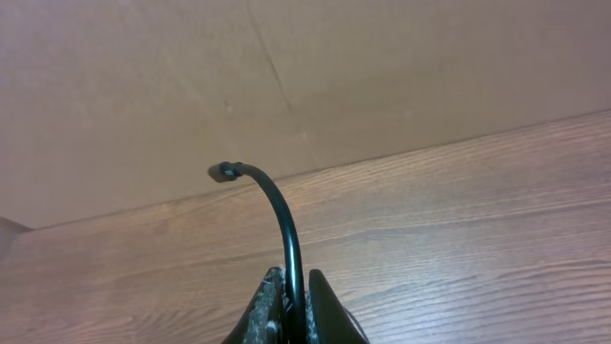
From this vantage point, how far off is the surface at (x=379, y=35)?
[1] 41.9 cm
[2] 20.3 cm
1
Could you figure out which of the surface at (x=439, y=31) and the surface at (x=469, y=185) is farther away?
[1] the surface at (x=439, y=31)
[2] the surface at (x=469, y=185)
2
Tell me how far into the scene the surface at (x=203, y=314) sits, measured from the camera.
[1] 33.2 cm
[2] 57.2 cm
2
What is the distance between the camera and the surface at (x=175, y=53)?
[1] 9.1 cm
[2] 19.7 cm
[3] 42.8 cm
[4] 4.2 cm
3
depth from camera for the surface at (x=579, y=238)
[1] 46.0 cm
[2] 85.1 cm
1
Estimate depth: the surface at (x=341, y=203).
[1] 61.2 cm
[2] 19.7 cm
[3] 34.7 cm
[4] 107.9 cm
1
What is the distance between the surface at (x=469, y=185) and the surface at (x=175, y=53), measured point to point?
[1] 30.5 cm
[2] 10.2 cm
[3] 52.8 cm
[4] 17.6 cm
3
